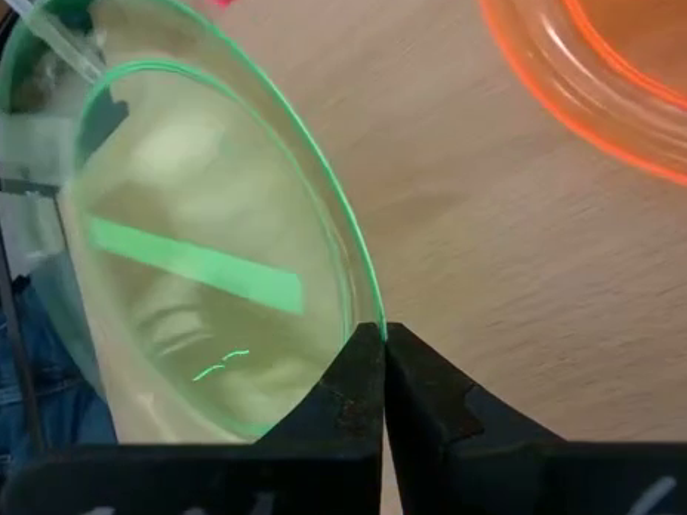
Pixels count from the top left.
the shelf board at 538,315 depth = 12.5 cm.
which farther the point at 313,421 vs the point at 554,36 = The point at 554,36.
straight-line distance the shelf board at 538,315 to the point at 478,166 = 4.4 cm.
